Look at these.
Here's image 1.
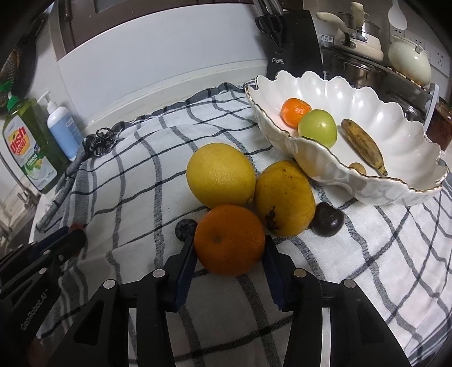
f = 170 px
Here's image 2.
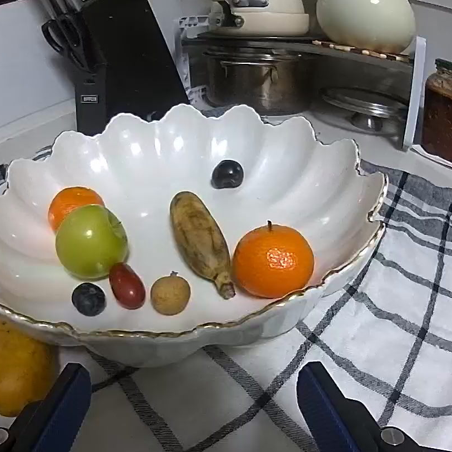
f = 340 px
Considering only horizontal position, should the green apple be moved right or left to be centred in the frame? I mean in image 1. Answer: left
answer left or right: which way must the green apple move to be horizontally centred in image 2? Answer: right
